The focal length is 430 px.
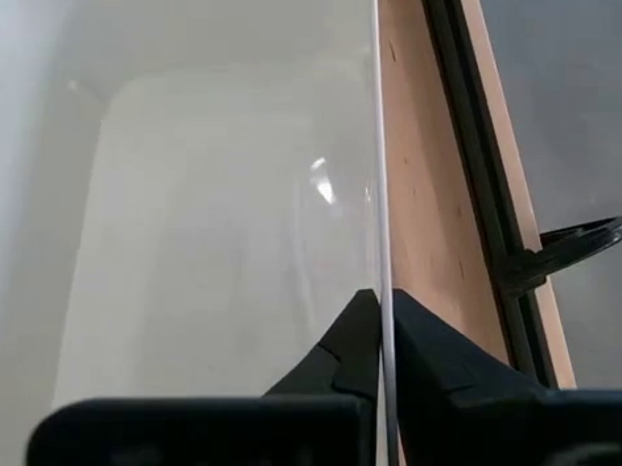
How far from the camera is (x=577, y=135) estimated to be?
1348 mm

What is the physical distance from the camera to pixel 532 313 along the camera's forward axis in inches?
10.82

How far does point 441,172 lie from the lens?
30.1cm

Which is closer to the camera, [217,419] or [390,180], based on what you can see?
[217,419]

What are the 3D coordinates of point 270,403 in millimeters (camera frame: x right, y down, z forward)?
(-3, 14, 35)

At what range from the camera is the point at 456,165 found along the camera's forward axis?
302 millimetres

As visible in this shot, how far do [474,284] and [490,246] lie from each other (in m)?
0.029

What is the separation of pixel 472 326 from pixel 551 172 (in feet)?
4.133

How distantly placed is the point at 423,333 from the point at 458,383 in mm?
18

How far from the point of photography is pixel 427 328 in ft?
0.264

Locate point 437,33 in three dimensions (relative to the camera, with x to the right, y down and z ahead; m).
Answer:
(0.094, -0.148, 0.311)

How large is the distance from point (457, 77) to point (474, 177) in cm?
7.3

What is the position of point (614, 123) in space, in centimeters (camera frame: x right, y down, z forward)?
(101.8, -36.8, 136.0)

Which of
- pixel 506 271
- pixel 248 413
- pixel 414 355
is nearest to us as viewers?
pixel 248 413

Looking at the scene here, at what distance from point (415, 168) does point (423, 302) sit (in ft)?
0.310

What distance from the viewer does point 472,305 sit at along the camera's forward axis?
0.290 m

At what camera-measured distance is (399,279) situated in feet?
0.951

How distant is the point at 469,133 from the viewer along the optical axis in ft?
0.967

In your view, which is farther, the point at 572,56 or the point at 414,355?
the point at 572,56

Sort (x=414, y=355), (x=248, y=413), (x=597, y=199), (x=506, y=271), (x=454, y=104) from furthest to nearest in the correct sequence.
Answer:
(x=597, y=199), (x=454, y=104), (x=506, y=271), (x=414, y=355), (x=248, y=413)

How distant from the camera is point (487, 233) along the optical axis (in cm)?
28.9

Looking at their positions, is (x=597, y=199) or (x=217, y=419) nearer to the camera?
(x=217, y=419)

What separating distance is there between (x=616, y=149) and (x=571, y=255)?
141.7 cm
